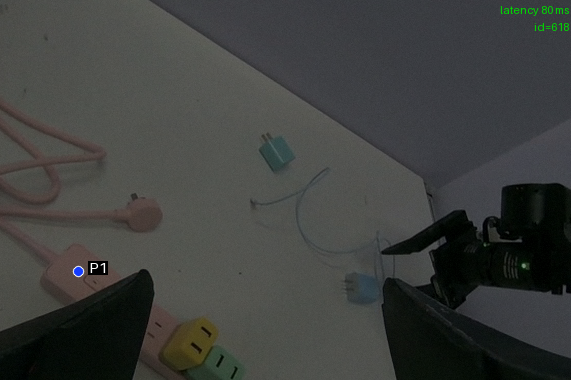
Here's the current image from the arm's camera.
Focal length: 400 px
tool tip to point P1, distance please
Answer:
roughly 0.275 m
